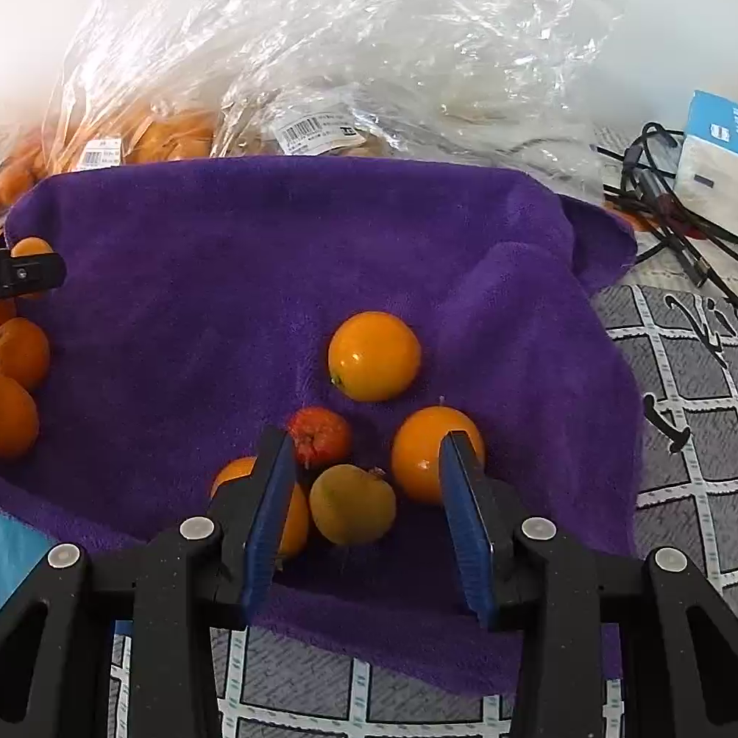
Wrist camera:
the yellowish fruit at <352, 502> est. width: 2.7cm
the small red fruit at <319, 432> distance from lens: 14.8cm
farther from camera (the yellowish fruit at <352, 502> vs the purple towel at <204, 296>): the purple towel
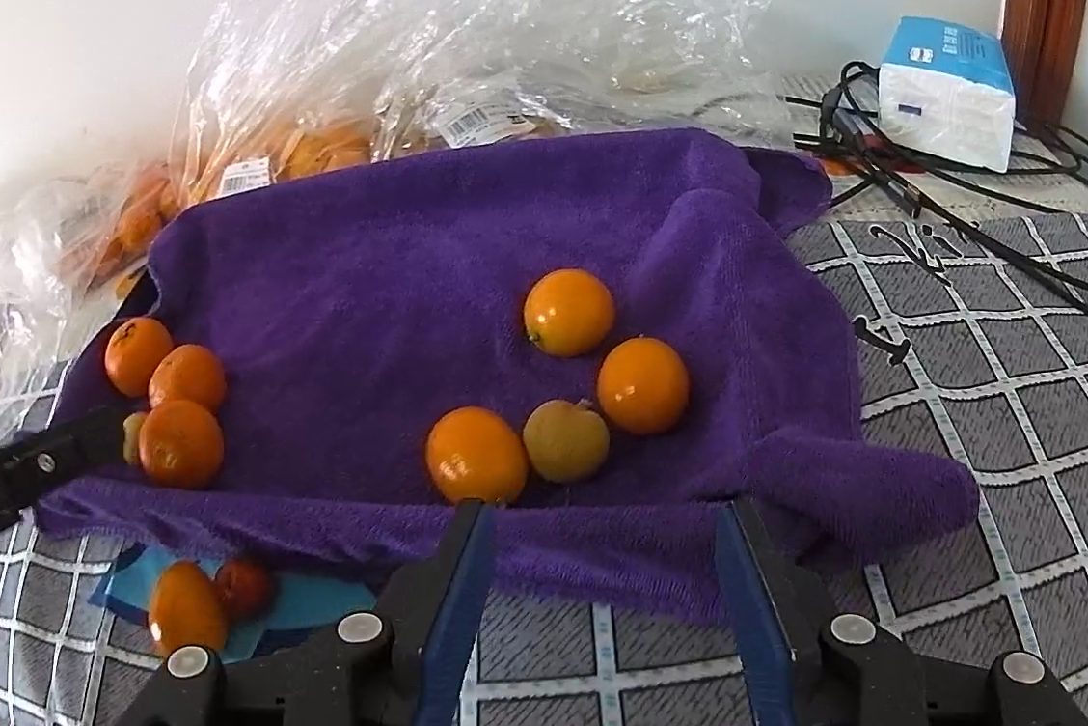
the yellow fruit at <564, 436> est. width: 2.7cm
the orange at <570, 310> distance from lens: 21.6cm
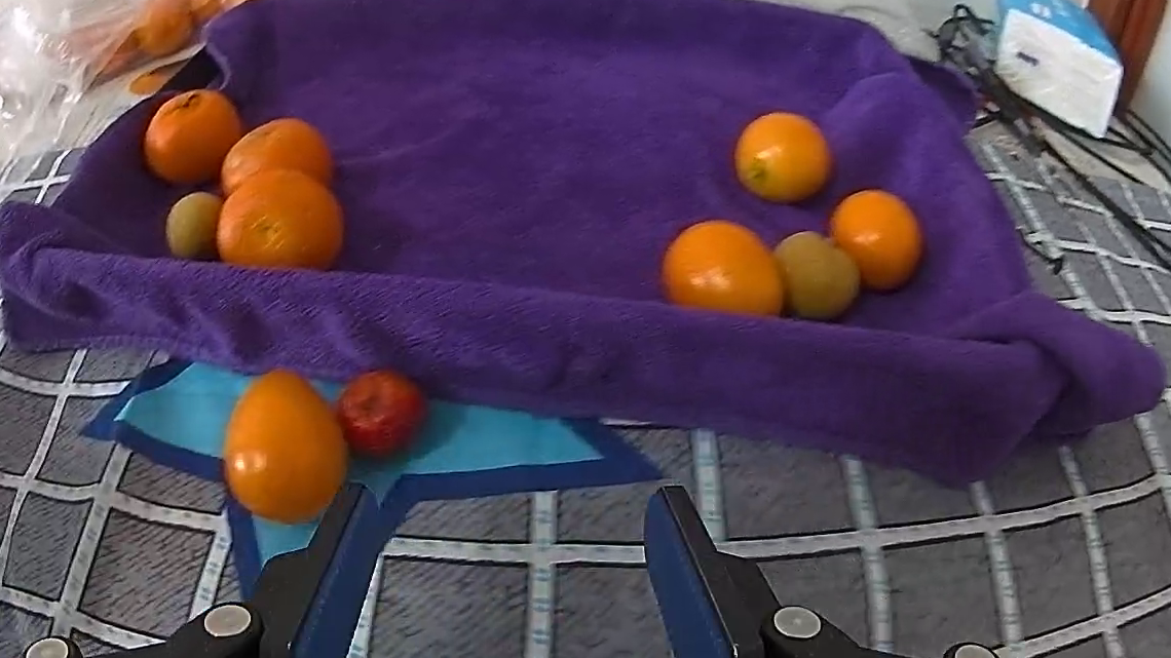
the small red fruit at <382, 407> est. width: 2.3cm
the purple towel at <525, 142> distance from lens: 23.7cm
